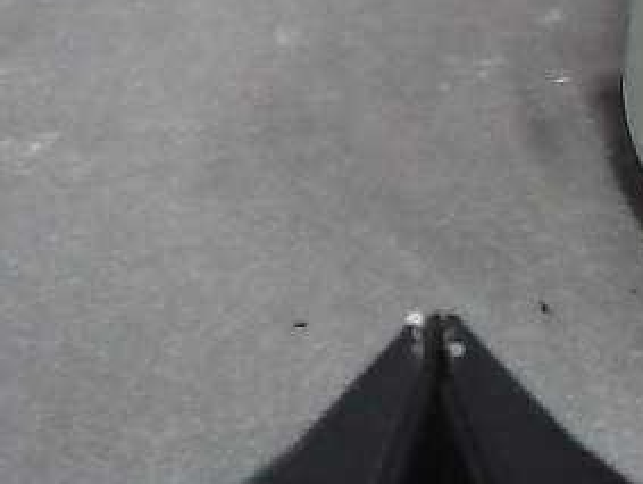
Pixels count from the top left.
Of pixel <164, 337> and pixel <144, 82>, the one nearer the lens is pixel <164, 337>.
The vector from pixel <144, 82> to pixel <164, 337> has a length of 0.158 metres.
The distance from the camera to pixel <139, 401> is 0.296 metres.
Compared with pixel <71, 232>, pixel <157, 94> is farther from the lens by 0.070 metres.
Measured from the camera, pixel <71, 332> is 0.322 metres away.
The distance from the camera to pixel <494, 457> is 0.094 metres.
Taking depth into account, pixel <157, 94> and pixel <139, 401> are 0.170 metres apart.
